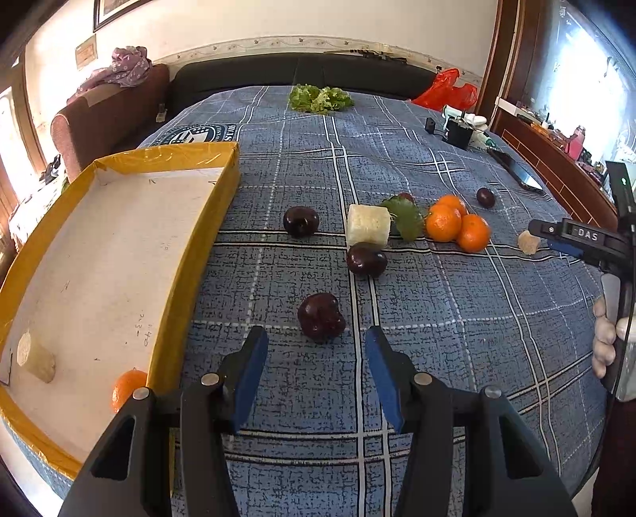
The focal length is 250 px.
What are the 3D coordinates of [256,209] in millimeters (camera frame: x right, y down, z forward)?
(-57, -54, 222)

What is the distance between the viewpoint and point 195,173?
0.817 ft

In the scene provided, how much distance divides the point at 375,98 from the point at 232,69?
1.149 m

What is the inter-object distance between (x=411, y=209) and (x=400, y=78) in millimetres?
1513

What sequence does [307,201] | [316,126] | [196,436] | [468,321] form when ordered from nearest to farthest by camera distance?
[196,436]
[468,321]
[307,201]
[316,126]

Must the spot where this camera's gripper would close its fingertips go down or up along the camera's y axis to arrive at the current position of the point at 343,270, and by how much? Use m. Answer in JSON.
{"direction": "up", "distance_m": 0.033}

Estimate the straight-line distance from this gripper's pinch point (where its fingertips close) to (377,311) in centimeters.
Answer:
5.4

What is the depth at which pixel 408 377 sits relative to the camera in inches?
2.85

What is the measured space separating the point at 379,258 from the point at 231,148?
197 millimetres

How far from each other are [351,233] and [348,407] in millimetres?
122

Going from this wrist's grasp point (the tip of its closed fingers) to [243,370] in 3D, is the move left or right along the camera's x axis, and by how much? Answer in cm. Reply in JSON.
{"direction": "left", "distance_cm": 2.5}

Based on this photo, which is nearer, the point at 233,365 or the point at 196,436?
the point at 196,436

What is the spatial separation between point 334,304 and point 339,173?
18.7 cm

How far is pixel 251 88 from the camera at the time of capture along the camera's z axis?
0.527 meters

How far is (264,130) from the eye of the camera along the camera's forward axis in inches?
12.86

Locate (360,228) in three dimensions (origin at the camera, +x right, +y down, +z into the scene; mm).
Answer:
(32, -29, 180)

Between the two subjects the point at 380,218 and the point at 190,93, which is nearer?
the point at 380,218

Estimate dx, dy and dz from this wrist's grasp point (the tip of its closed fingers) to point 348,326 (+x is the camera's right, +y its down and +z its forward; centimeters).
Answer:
(2.1, 0.4, 2.5)

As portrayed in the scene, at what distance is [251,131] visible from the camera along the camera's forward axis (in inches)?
12.86

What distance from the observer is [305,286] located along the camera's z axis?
172 mm

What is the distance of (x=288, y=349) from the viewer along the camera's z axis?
0.142 m

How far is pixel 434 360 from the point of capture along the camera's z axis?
5.58 inches

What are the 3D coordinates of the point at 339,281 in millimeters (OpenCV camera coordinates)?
(16, 10, 178)

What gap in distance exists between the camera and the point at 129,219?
0.196 m

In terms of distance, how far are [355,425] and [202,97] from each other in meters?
1.707

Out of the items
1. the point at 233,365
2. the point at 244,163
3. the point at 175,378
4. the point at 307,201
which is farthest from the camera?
the point at 244,163

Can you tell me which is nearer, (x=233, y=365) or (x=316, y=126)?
(x=233, y=365)
